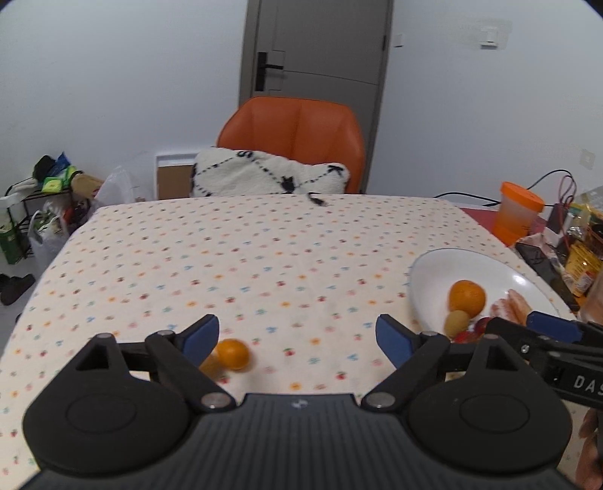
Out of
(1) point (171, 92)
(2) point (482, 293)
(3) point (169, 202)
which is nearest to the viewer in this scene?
(2) point (482, 293)

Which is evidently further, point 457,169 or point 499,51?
point 457,169

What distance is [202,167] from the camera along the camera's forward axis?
786 millimetres

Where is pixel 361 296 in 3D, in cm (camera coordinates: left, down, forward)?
(-6.5, 4.6, 28.4)

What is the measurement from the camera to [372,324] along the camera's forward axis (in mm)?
252

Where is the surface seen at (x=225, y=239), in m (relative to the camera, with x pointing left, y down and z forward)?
(0.094, -0.016, 0.352)

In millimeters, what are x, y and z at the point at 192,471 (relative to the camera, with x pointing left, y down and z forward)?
(19, 39, 36)

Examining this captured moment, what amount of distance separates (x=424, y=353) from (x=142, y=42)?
178.5cm

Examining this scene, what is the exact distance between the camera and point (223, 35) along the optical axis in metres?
1.167

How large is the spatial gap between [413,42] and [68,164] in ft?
7.102

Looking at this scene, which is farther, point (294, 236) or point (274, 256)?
point (294, 236)

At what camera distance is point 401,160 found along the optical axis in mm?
1486

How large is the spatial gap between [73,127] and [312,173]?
153.8 centimetres

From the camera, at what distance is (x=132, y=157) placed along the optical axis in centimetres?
139.8

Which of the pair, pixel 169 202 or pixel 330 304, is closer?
pixel 330 304

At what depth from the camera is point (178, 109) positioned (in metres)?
1.338

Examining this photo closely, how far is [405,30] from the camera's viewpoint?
118.0 centimetres

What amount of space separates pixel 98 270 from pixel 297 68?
1557 mm

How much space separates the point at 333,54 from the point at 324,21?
0.226m

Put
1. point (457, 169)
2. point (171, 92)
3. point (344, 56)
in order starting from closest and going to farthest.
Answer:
point (457, 169) < point (171, 92) < point (344, 56)

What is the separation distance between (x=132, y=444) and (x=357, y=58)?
186.9cm

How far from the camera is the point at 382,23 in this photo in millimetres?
1278

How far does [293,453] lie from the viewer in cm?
4.3
